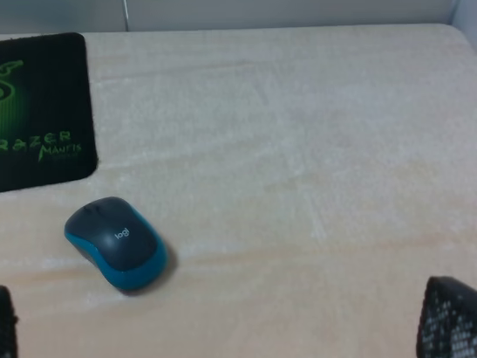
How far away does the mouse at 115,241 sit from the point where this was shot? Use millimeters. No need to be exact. Seen from the camera, the mouse at 115,241 lies at a depth of 395mm.
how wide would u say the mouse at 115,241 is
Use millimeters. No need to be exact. The estimated width of the mouse at 115,241 is 51mm.
